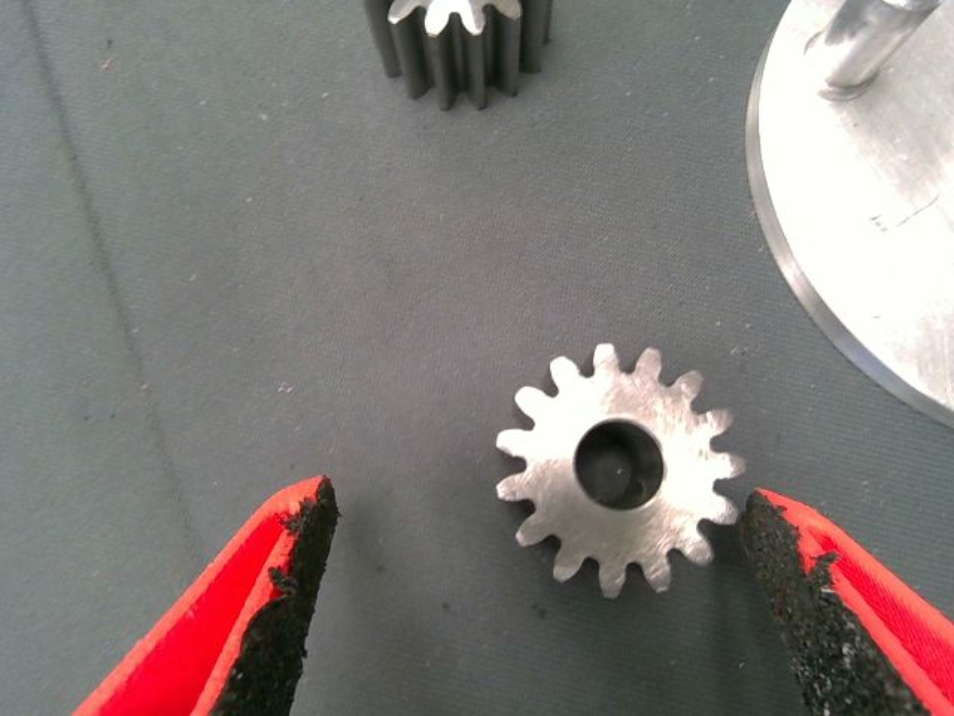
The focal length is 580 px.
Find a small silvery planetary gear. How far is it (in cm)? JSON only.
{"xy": [620, 536], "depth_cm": 9.9}
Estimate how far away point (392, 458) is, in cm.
12.4
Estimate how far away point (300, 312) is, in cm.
13.0
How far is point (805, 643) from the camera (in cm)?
7.8
